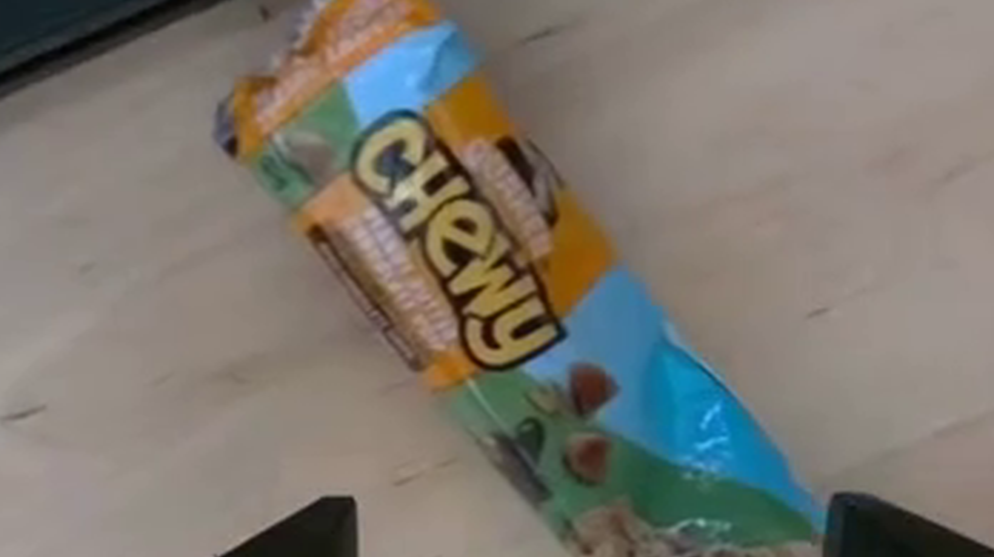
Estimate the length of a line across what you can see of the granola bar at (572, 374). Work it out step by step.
Real span ≈ 3.0 cm
Opposite edges: (484, 450), (659, 302)
Apparent span = √((659 − 484)² + (450 − 302)²) = 229 px
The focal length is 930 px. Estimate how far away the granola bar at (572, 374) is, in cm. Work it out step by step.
Depth = focal length × real span ÷ apparent span = 930 × 3.0 ÷ 229 = 12.2 cm
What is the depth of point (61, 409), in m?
0.133
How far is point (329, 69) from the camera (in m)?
0.111
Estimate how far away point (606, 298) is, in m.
0.119
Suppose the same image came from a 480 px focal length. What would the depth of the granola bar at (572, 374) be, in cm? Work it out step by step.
Depth = focal length × real span ÷ apparent span = 480 × 3.0 ÷ 229 = 6.3 cm
